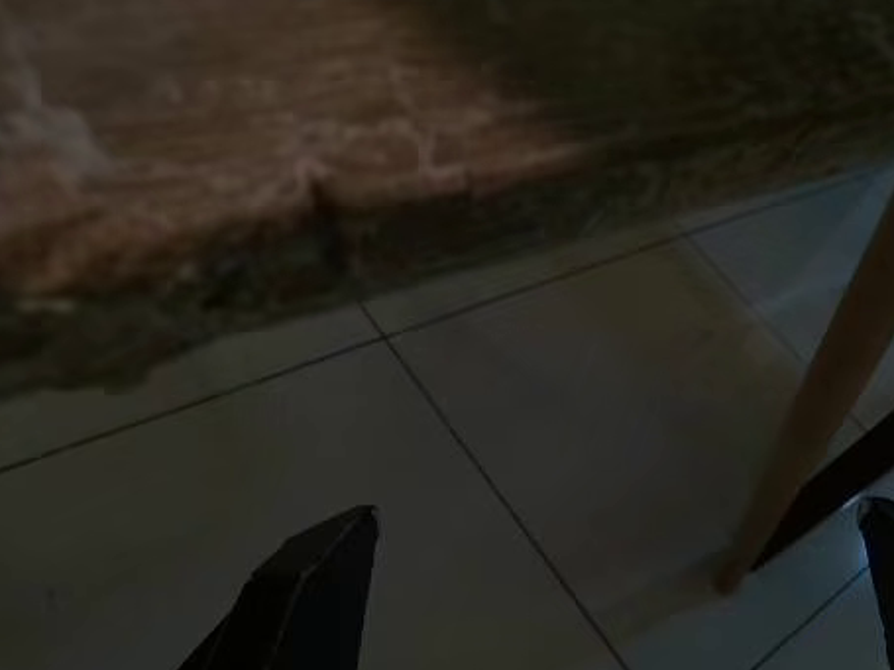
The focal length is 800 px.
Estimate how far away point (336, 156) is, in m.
0.08
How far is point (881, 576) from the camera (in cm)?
10.5
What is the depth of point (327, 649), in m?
0.09
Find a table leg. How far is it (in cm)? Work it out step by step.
Location: (822, 401)
Opposite edges: (823, 344), (873, 370)
Size in pixels = sqrt((873 - 823)^2 + (370 - 344)^2) = 56 px
Physical size ≈ 4.3 cm
Depth = focal length * physical size / size in pixels = 800 * 4.3 / 56 = 61.4 cm
